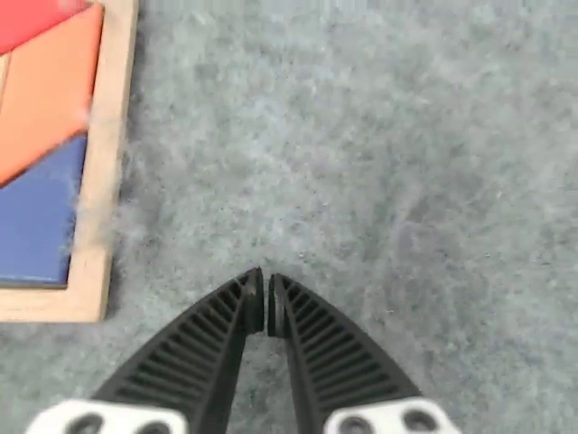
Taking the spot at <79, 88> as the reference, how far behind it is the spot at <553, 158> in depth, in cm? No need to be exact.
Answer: My estimate is 4cm.
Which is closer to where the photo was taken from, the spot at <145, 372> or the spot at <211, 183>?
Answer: The spot at <145, 372> is closer to the camera.
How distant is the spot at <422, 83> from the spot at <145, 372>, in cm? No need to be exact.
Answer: Best guess: 15cm.
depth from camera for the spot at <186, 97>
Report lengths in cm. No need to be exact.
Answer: Estimated at 15cm.
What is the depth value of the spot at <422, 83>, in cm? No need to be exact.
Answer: It's roughly 17cm from the lens.
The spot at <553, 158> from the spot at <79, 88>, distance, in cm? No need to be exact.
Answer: About 19cm apart.
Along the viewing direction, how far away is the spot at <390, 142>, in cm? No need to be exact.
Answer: I'd say 17cm.
